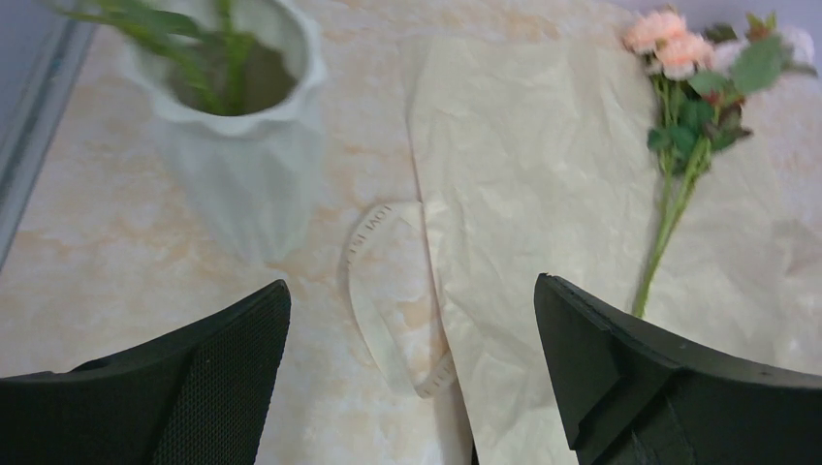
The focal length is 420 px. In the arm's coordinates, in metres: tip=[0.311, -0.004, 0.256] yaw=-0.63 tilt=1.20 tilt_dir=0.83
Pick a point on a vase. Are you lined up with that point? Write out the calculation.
Vase: pixel (243, 160)
Going straight down, the gripper lands at: (341, 336)
Offset right in the image ≈ -0.067 m
Offset up in the image ≈ 0.053 m
Image right, in the arm's axes = (cos(yaw), sin(yaw)) = (cos(-0.63), sin(-0.63)) = (0.808, -0.589)
Image up, in the arm's axes = (-sin(yaw), cos(yaw)) = (0.589, 0.808)
Move = offset right × image right + offset up × image up = -0.067 × (0.808, -0.589) + 0.053 × (0.589, 0.808) = (-0.023, 0.082) m
Target = tip + move = (0.311, -0.004) + (-0.023, 0.082) = (0.288, 0.078) m
Distance to move = √((-0.023)² + 0.082²) = 0.085 m
Lined up (within 0.02 m)? 0.085 ≥ 0.02, so no
